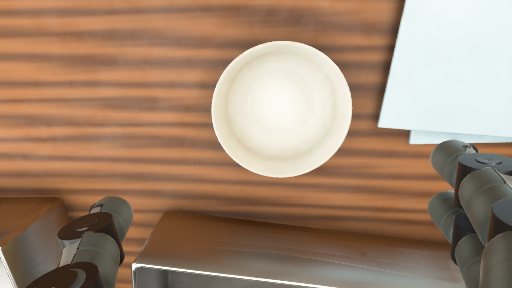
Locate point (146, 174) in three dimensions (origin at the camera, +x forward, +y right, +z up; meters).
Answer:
(0.337, -0.130, -0.036)

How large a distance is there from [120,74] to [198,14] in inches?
4.07

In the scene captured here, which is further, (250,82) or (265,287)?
(265,287)

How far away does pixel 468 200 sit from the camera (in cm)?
8.3

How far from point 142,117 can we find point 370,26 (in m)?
0.250

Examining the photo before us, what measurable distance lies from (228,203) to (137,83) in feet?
0.556

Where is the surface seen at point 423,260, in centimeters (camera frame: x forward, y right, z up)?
(31.1, 18.3, -12.7)

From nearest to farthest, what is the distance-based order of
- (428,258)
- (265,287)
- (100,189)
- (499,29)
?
(499,29) → (428,258) → (100,189) → (265,287)

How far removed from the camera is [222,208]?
0.347 metres

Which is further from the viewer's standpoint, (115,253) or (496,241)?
(115,253)

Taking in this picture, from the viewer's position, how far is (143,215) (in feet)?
1.174

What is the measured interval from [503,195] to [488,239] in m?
0.013

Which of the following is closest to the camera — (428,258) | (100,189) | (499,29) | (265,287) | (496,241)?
(496,241)

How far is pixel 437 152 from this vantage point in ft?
0.371

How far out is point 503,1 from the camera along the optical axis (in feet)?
0.793

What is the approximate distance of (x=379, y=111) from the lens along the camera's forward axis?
11.61 inches

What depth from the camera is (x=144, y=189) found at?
34.4cm

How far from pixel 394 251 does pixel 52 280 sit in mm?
334

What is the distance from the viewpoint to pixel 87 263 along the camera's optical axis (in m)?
0.082

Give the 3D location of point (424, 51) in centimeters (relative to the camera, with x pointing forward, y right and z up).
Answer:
(25.9, 15.3, 8.4)

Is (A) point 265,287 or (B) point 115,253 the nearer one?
(B) point 115,253

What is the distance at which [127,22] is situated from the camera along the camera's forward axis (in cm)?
27.8

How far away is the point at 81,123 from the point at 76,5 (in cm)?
12.1
